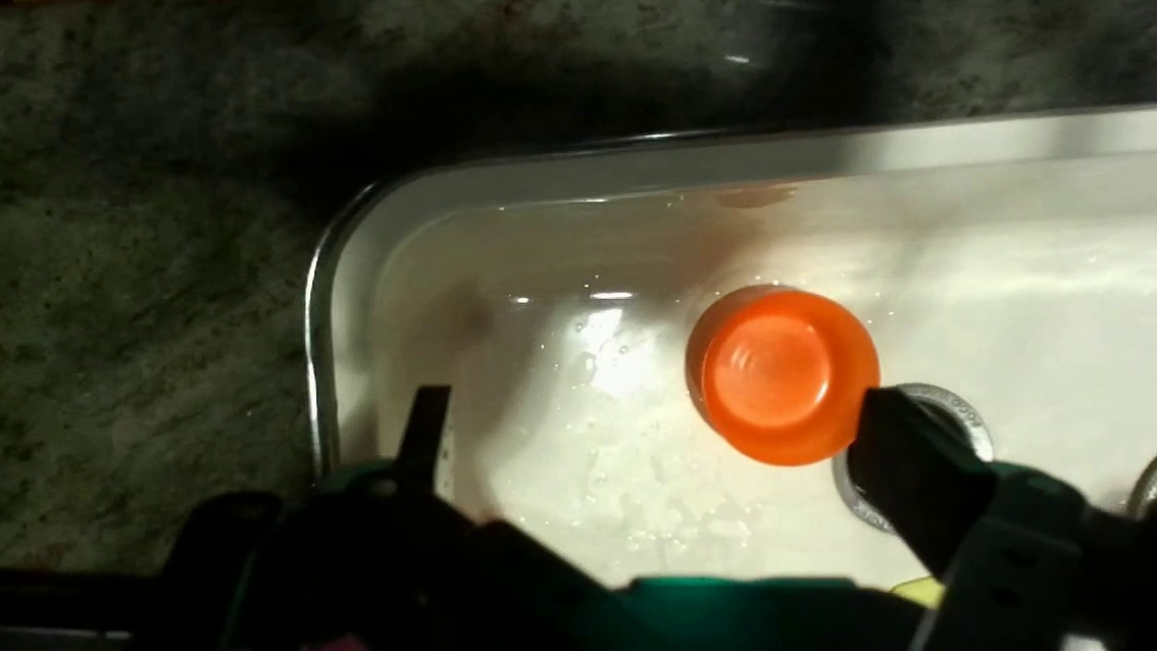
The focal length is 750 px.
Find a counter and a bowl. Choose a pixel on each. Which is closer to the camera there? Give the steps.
Counter: pixel (96, 270), depth ≈ 36.8 cm
Bowl: pixel (780, 373), depth ≈ 53.6 cm
Comparison: 36.8 < 53.6
Closer to the camera: counter
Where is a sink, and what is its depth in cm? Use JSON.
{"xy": [1023, 232], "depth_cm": 51.6}
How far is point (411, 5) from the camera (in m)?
0.350
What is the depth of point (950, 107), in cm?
33.7
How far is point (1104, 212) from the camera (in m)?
0.492
